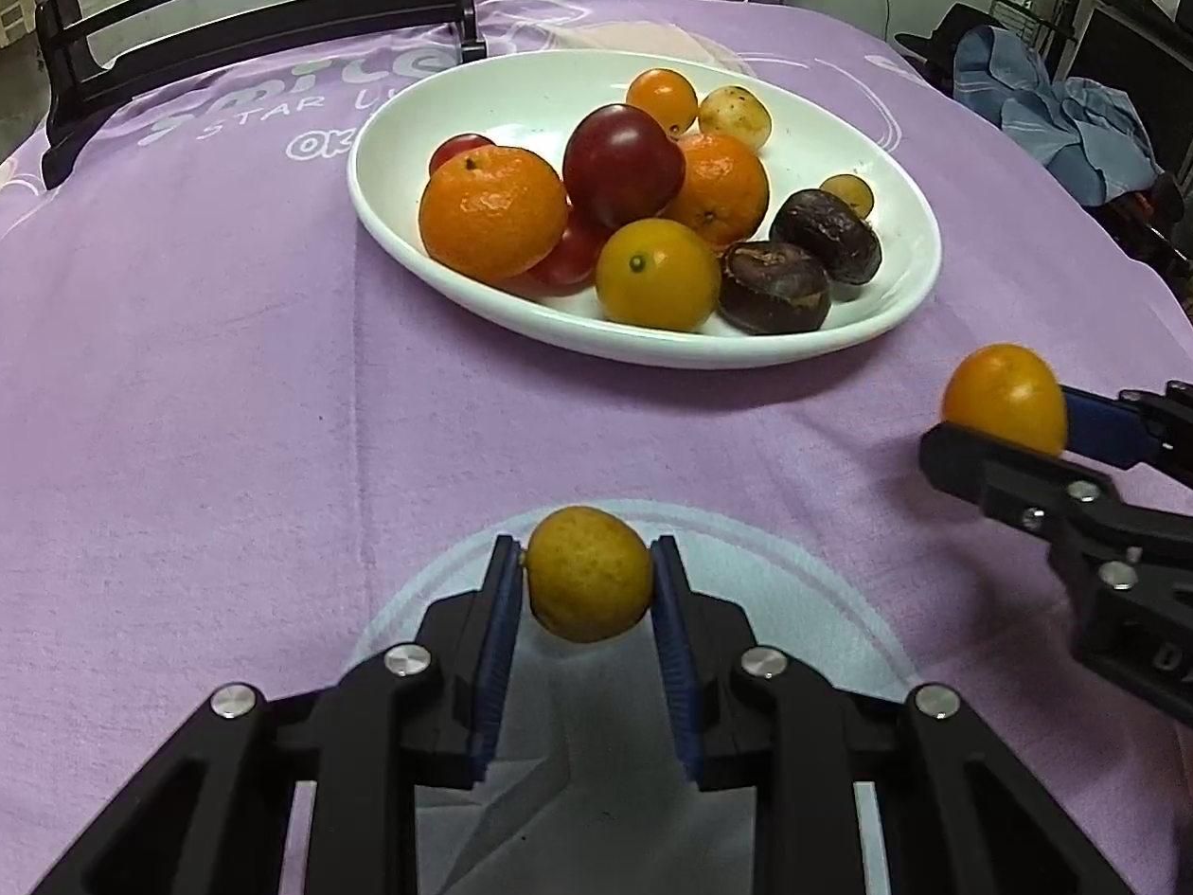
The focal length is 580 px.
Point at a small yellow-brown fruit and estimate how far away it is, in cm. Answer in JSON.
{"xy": [587, 585], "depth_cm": 10.5}
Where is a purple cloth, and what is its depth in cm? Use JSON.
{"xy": [156, 419], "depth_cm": 16.0}
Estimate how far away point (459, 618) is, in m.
0.092
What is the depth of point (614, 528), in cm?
11.2
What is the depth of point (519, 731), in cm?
11.8
